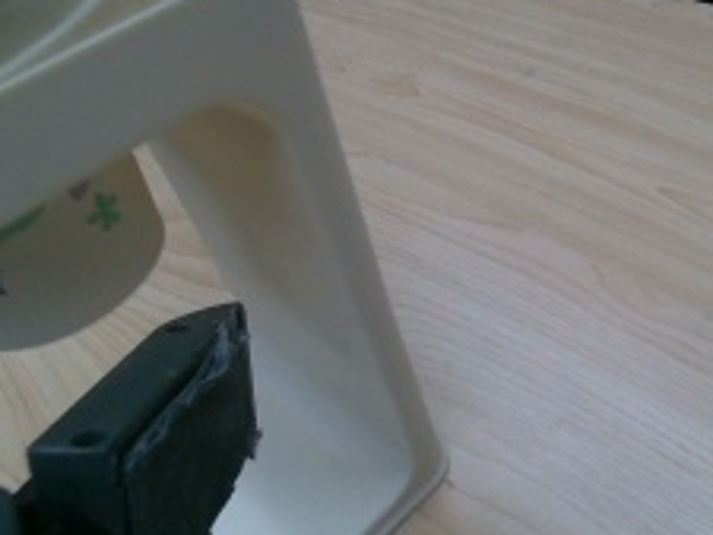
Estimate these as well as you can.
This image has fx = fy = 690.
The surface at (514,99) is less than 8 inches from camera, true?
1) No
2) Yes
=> 1
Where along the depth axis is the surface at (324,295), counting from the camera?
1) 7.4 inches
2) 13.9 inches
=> 1
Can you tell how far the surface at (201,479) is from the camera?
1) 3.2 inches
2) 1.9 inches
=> 1
